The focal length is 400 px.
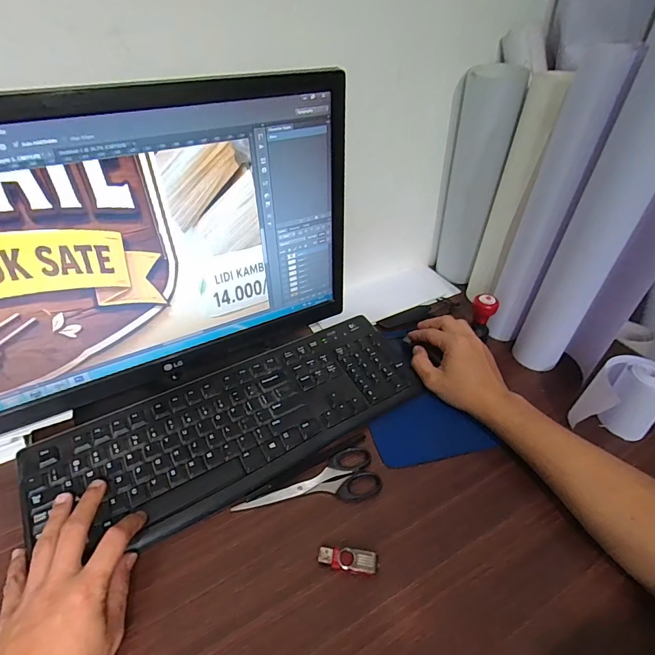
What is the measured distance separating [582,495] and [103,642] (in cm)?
42.6

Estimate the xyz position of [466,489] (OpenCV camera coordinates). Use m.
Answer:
(0.149, 0.173, 0.426)

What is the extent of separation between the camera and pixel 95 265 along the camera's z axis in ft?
1.128

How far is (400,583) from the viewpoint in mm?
353

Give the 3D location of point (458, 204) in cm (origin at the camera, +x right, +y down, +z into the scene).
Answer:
(21.1, -19.9, 64.0)

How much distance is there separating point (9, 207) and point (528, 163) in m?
0.546

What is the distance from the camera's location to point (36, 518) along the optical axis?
0.365 m

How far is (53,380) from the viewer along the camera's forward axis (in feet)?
1.243

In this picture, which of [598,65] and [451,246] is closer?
[598,65]

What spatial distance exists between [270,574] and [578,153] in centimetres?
51.7

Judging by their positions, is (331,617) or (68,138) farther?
(331,617)

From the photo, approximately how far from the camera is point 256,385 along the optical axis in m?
0.486

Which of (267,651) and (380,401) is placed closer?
(267,651)

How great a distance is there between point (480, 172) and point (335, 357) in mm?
345

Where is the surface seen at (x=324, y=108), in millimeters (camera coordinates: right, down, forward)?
(-3, -204, 369)

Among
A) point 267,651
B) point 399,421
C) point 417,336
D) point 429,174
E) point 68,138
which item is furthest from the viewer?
point 429,174

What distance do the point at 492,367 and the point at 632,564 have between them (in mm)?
221

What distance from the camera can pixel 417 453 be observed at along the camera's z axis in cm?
45.6

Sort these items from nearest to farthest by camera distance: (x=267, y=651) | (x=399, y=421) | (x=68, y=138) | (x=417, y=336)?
(x=68, y=138) → (x=267, y=651) → (x=399, y=421) → (x=417, y=336)

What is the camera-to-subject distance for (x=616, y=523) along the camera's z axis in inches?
14.01

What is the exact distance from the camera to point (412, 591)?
349 millimetres

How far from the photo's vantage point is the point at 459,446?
461 mm

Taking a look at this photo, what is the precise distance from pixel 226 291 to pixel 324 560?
27.9 centimetres
